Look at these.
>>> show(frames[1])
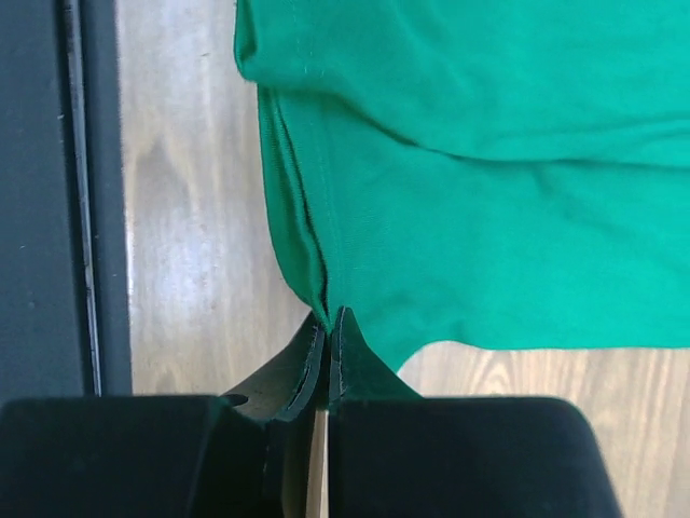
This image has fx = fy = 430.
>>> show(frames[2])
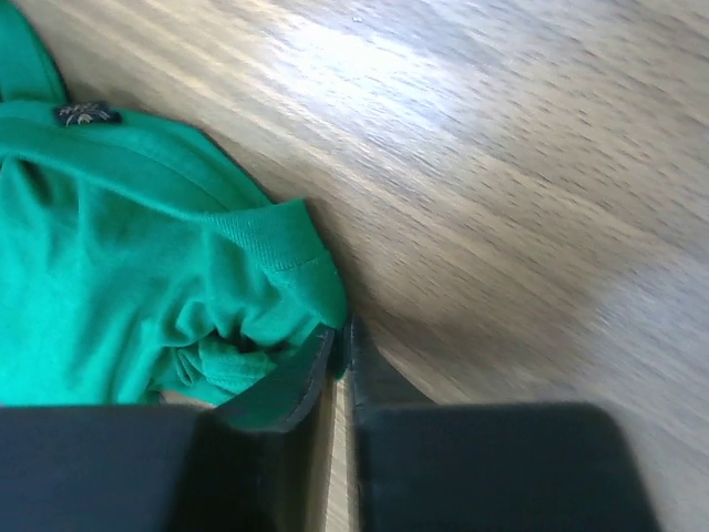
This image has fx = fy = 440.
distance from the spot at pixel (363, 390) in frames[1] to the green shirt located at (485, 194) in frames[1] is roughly 0.150 metres
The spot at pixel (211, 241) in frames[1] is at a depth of 0.194 metres.
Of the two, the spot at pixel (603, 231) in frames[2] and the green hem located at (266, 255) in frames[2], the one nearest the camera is the spot at pixel (603, 231) in frames[2].
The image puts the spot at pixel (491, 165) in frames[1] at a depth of 0.200 metres.
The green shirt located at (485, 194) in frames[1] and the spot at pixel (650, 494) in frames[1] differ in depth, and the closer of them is the green shirt located at (485, 194) in frames[1].
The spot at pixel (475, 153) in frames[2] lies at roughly 0.103 metres from the camera.
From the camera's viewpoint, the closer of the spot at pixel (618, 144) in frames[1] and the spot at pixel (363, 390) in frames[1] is the spot at pixel (363, 390) in frames[1].
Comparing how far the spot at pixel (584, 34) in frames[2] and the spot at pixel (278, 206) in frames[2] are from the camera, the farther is the spot at pixel (278, 206) in frames[2].
